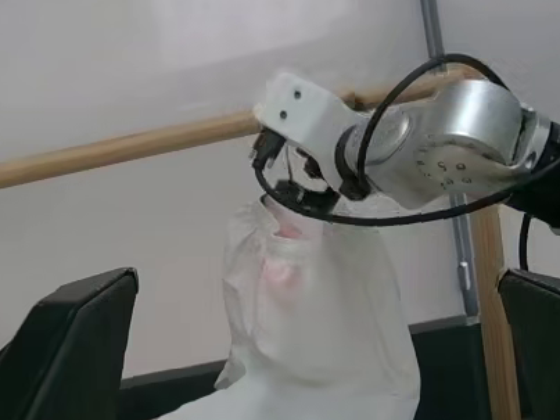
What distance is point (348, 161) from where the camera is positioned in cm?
41.4

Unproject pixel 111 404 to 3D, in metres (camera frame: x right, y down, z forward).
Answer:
(-0.027, 0.031, 0.085)

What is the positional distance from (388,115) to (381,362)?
29.2 centimetres

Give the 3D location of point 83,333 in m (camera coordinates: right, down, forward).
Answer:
(-0.027, 0.017, 0.074)

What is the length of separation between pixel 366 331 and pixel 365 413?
0.089 metres

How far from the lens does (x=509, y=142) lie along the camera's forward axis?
33.4 centimetres

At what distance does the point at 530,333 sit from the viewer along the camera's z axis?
9.6 centimetres

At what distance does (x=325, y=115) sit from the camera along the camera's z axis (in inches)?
16.70

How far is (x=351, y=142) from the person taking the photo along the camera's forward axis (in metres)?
0.413

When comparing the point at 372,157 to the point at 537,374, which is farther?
the point at 372,157

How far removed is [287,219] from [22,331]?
552mm

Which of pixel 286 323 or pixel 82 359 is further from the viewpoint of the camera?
pixel 286 323

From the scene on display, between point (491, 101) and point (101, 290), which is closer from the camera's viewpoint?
point (101, 290)

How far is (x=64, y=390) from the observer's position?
67 millimetres

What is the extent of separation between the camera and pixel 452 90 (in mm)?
351

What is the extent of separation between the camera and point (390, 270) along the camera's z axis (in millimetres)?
569
